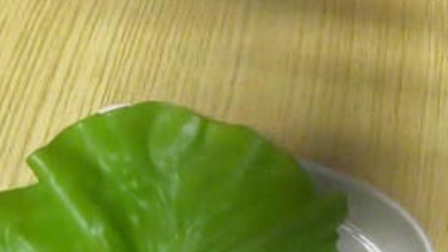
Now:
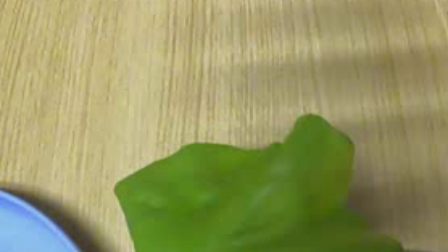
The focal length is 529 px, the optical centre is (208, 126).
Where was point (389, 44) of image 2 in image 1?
out of view
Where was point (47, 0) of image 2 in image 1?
out of view
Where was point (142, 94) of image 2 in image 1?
out of view
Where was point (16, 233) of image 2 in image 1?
out of view
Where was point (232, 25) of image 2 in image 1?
out of view
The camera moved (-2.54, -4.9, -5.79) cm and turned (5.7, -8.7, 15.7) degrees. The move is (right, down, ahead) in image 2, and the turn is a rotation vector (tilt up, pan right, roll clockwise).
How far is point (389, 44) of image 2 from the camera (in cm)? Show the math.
Match in image 1: out of view, so can't triangulate
Estimated depth: about 28.3 cm
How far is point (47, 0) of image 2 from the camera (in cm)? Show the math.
Match in image 1: out of view, so can't triangulate
Estimated depth: about 35.6 cm
